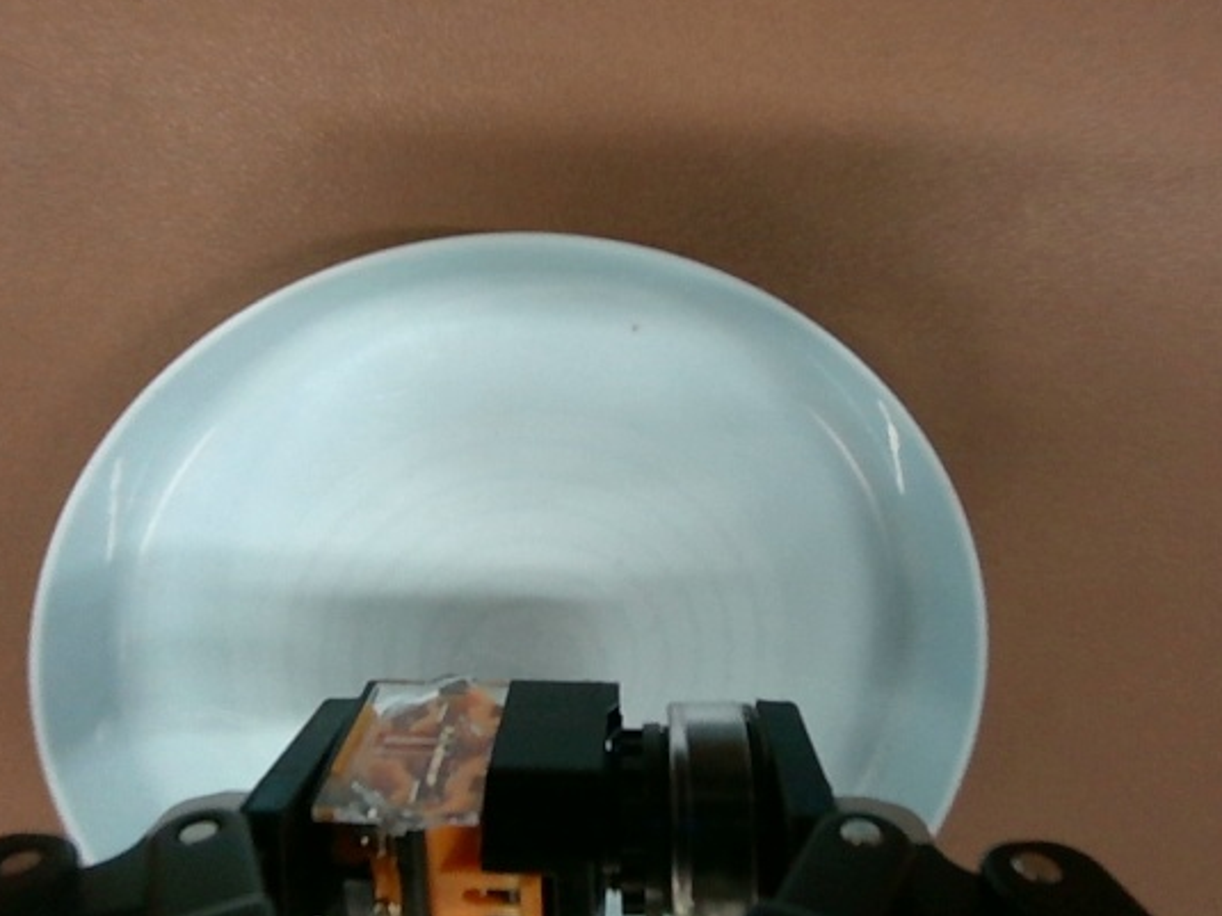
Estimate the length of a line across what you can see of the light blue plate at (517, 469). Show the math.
True size ~ 16.8 cm
Opposite edges: (50, 555), (965, 520)
Size in the image = sqrt((965 - 50)**2 + (555 - 520)**2) = 916 px
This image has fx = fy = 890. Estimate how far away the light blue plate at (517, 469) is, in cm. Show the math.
Depth = focal length * true size / size in the image = 890 * 16.8 / 916 = 16.3 cm
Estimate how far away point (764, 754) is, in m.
0.136
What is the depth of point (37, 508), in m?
0.174
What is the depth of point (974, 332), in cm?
18.2
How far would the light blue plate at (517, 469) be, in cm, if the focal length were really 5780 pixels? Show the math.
Depth = focal length * true size / size in the image = 5780 * 16.8 / 916 = 106.0 cm
